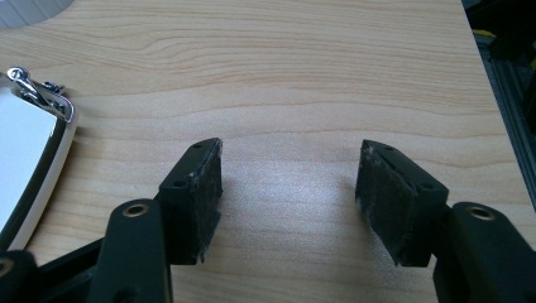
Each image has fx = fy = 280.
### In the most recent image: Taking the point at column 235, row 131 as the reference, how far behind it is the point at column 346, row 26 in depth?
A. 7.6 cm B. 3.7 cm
B. 3.7 cm

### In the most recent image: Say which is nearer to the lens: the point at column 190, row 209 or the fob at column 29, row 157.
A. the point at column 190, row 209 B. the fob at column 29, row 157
A. the point at column 190, row 209

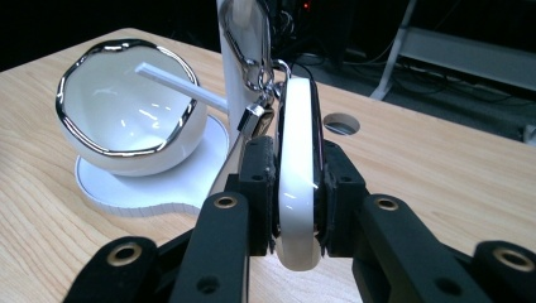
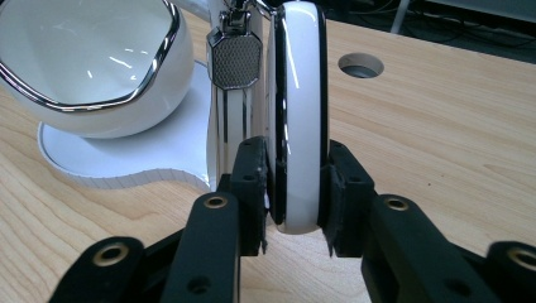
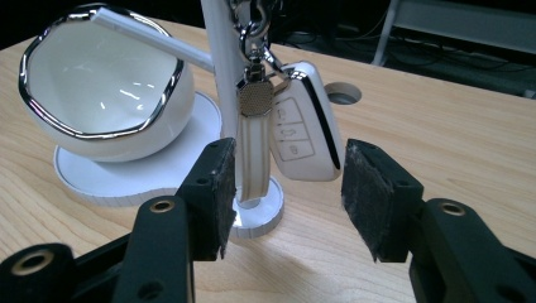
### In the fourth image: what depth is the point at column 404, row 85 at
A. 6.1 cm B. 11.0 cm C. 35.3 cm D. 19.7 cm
C. 35.3 cm

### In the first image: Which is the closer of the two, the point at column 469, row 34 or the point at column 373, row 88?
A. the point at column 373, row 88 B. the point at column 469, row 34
A. the point at column 373, row 88

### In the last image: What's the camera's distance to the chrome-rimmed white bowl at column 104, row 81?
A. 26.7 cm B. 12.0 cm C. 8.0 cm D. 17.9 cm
A. 26.7 cm

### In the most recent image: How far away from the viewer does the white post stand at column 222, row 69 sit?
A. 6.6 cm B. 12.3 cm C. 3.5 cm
B. 12.3 cm

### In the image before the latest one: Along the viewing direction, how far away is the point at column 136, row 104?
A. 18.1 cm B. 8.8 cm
A. 18.1 cm

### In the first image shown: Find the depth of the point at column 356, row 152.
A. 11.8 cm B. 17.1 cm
A. 11.8 cm

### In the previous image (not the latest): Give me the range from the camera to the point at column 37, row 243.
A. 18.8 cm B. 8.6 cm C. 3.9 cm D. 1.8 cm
A. 18.8 cm

